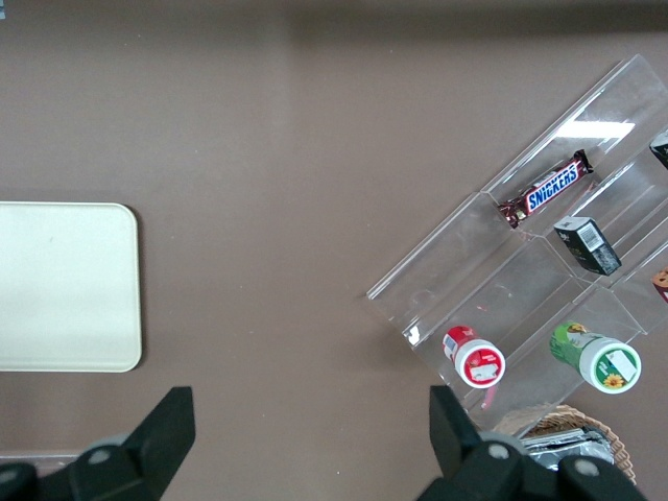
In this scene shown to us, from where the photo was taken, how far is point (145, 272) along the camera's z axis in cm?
61.8

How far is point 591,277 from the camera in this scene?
1.856 feet

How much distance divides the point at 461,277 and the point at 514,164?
0.180 metres

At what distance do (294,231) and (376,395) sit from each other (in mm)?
280

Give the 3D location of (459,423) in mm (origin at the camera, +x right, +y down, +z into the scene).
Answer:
(32, 48, 113)

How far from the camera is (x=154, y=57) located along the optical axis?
1.932ft

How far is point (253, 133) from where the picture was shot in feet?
1.963

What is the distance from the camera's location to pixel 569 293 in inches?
24.12

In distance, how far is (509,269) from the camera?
61.2cm

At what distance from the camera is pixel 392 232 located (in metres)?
0.614

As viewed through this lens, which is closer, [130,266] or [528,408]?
[528,408]

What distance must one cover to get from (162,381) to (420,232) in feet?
1.484

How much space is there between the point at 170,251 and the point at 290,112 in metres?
0.270

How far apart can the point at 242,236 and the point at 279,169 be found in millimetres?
112

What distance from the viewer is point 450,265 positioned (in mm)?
613

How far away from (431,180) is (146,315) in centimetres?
47.0

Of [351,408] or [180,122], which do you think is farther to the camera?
[351,408]

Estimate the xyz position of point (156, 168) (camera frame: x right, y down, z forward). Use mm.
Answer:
(-268, -115, 604)

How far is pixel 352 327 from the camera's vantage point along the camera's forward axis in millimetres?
624

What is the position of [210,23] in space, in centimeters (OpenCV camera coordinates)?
(-18.2, -31.4, 58.3)
